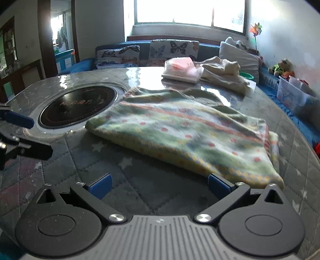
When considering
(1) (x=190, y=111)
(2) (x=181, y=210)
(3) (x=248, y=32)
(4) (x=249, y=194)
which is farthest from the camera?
(3) (x=248, y=32)

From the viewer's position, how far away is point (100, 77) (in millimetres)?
509

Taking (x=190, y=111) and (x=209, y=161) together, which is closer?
(x=209, y=161)

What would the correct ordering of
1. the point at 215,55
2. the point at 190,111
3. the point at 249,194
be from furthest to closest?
the point at 215,55
the point at 190,111
the point at 249,194

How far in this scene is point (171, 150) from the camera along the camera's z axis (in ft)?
0.609

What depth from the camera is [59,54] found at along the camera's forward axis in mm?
2304

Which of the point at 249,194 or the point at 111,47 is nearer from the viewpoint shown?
the point at 249,194

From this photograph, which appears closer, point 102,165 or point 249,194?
point 249,194

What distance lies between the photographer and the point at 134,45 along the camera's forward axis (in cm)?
160.3

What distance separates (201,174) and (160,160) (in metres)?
0.059

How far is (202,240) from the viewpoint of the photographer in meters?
0.042

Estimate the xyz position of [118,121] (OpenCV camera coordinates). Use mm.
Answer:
(-69, -30, 241)

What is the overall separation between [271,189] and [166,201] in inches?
4.45

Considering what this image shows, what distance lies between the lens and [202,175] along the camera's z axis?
0.181m

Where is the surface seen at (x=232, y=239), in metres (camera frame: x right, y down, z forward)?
(0.026, 0.036, 0.039)

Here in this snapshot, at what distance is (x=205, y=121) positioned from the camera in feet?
0.765

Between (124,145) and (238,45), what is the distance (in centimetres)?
215.9

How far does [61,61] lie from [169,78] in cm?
340.5

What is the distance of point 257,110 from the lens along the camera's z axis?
1.055ft

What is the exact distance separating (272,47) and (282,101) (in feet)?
3.243

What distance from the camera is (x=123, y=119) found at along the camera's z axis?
0.243 meters

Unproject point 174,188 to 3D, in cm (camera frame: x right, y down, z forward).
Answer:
(1.8, 5.8, 16.8)

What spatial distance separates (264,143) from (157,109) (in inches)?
7.60
